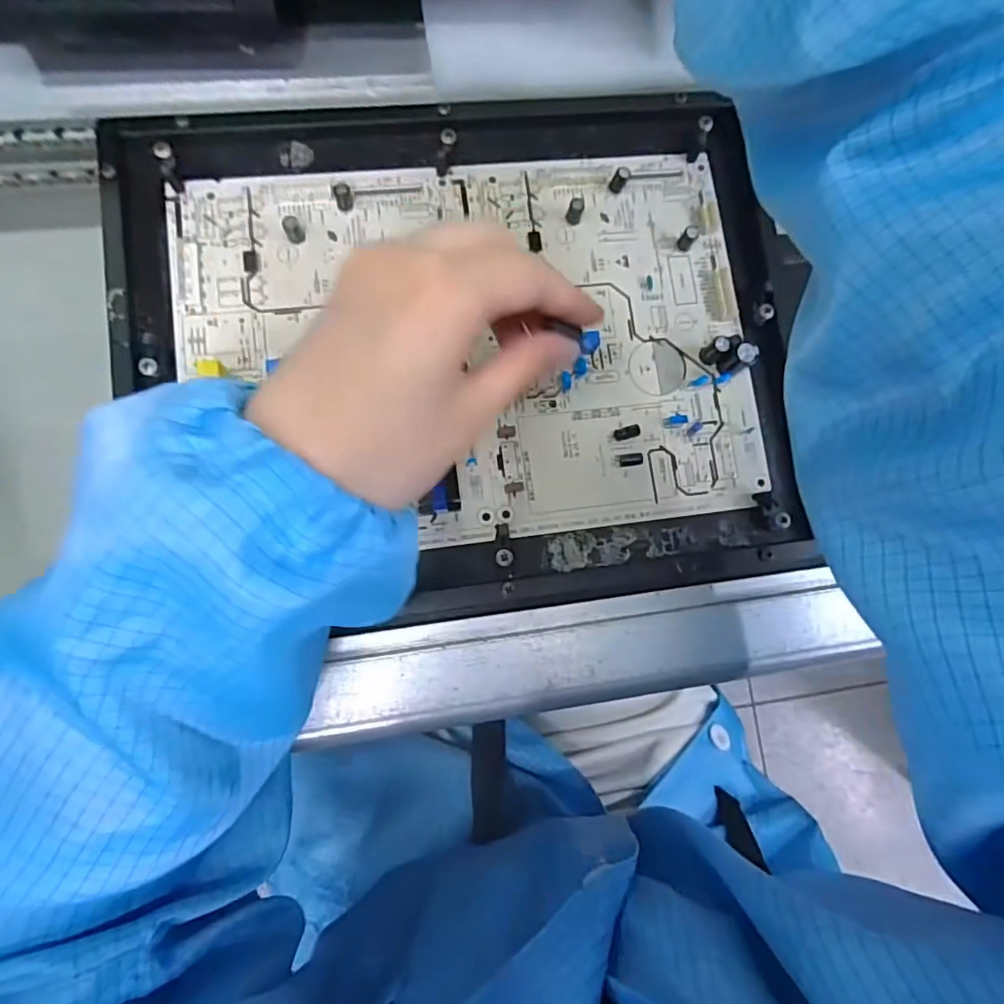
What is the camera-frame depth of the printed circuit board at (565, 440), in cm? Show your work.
Opposite edges: (176, 372), (745, 338)
Actual span across the view: about 28.6 cm
Apparent span = sqrt((745 - 176)^2 + (372 - 338)^2) = 570 px
Focal length: about 570 px
Distance from the camera = focal length * actual span / apparent span = 570 * 28.6 / 570 = 28.6 cm
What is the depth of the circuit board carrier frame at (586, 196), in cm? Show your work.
Opposite edges: (107, 319), (795, 319)
Actual span across the view: about 34.3 cm
Apparent span = 795 - 107 = 688 px
Distance from the camera = focal length * actual span / apparent span = 570 * 34.3 / 688 = 28.4 cm
